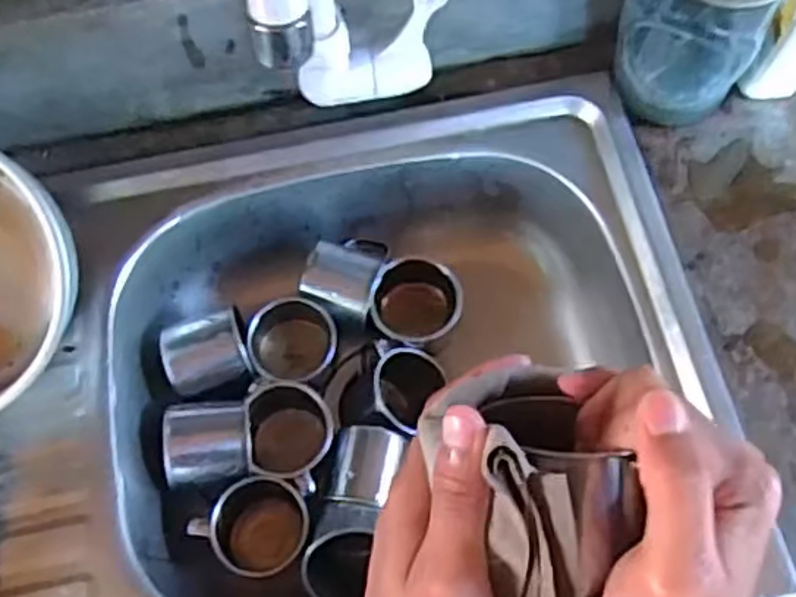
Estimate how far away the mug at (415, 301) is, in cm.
68.4
